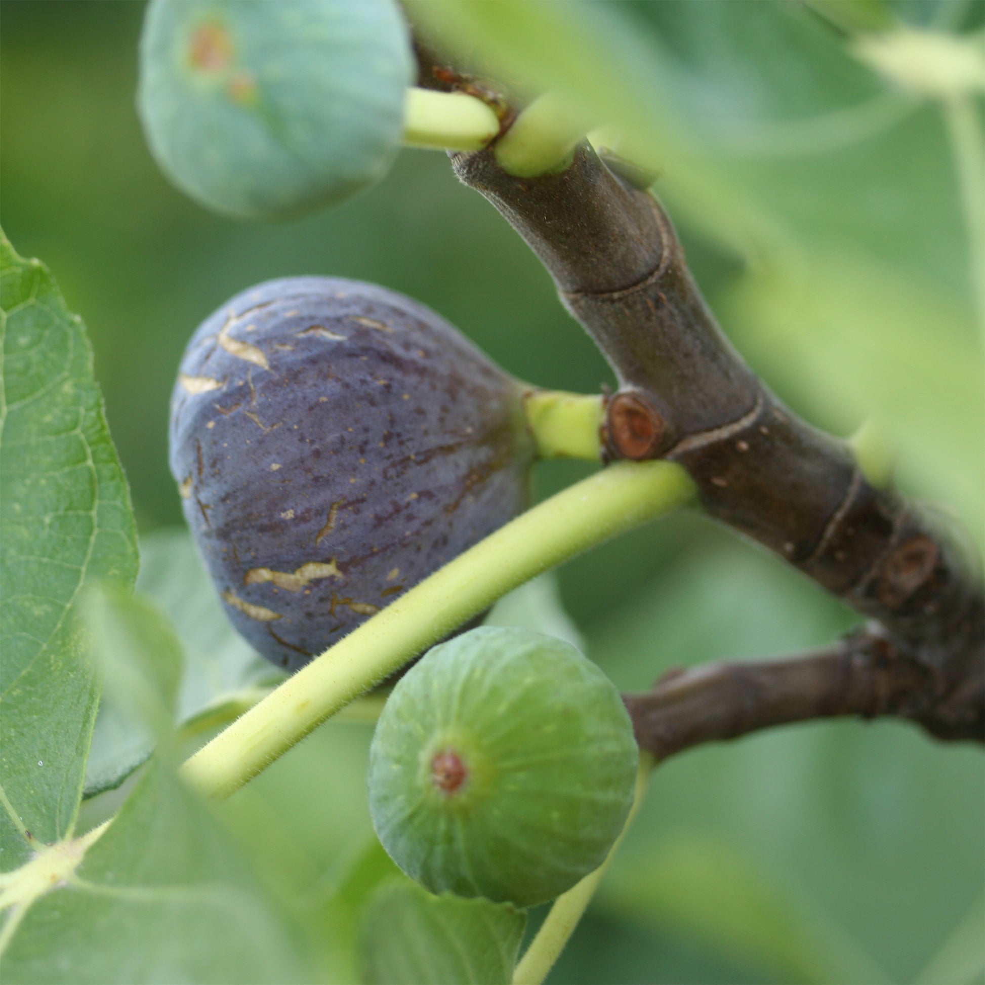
Of the ripe purple fig located at column 339, row 454 and the green unripe fig located at column 502, row 766, the camera is farther from the ripe purple fig.
The estimated width of the green unripe fig located at column 502, row 766 is 3 centimetres.
The breadth of the ripe purple fig located at column 339, row 454 is about 5 centimetres.
